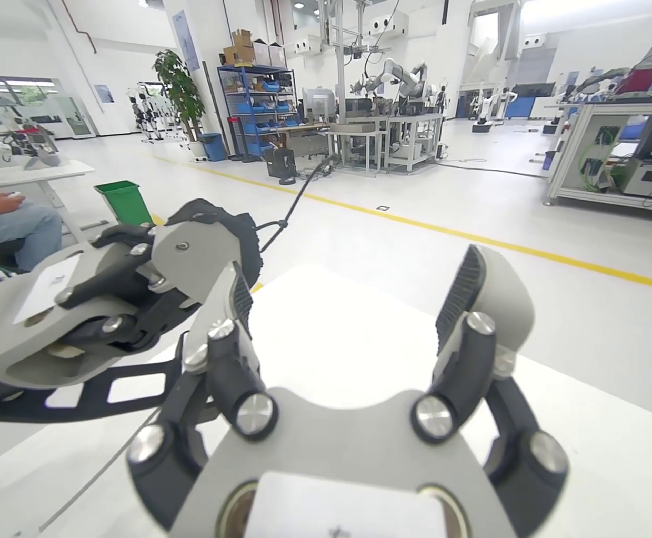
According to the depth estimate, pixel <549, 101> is 4.8 meters from the camera.
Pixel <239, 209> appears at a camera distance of 2.7 meters.
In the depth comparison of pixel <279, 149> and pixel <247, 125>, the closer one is pixel <279, 149>.
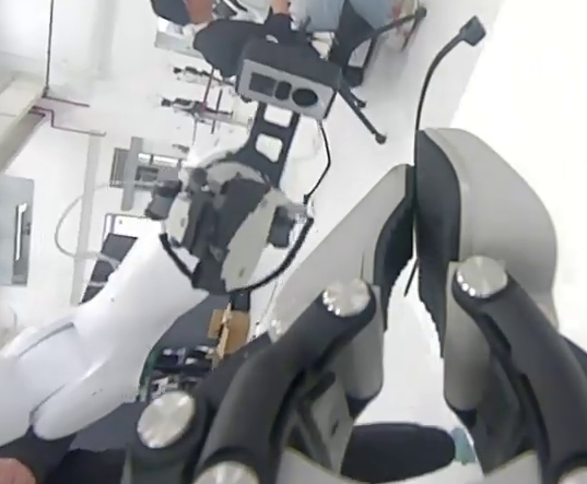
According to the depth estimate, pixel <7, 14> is 6.9 meters from the camera.
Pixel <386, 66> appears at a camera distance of 2.5 meters.
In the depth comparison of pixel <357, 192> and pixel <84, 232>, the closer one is pixel <357, 192>.
